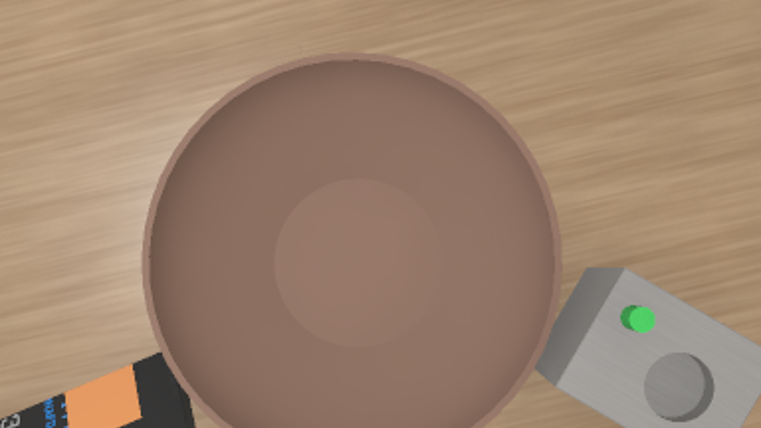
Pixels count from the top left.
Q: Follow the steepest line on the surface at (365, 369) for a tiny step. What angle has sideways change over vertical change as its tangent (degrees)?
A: 57
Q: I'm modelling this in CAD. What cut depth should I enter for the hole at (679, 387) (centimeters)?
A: 1.0
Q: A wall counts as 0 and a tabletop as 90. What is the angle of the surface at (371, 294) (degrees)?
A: 90
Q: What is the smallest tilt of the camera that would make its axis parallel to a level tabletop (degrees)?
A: 86
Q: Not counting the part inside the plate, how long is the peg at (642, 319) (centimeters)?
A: 1.3
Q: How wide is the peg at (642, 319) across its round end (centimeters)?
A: 0.9
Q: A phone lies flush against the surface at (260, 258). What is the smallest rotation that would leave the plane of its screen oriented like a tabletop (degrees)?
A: 32
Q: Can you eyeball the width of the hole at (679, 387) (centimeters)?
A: 2.5
